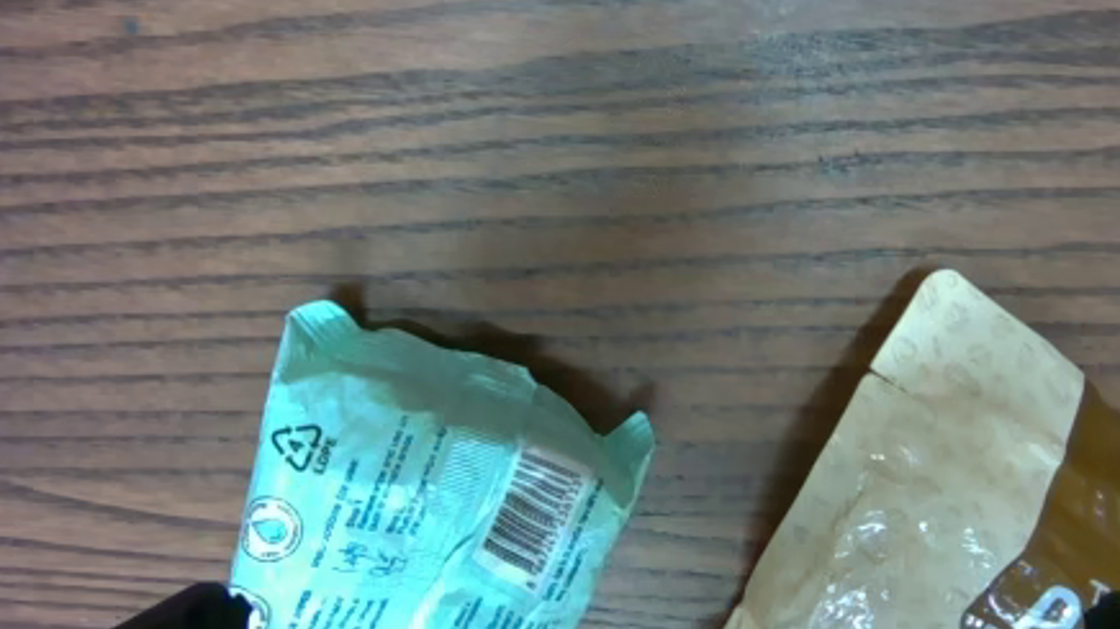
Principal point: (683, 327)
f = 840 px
quick one: x, y, z of the green packet from the camera in millimetres? axes x forward, y right, z down. (166, -48, 32)
What is the position of the small white barcode label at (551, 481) expressed in the camera frame? Axes: x forward, y right, z down. Answer in millimetres. (168, -27, 31)
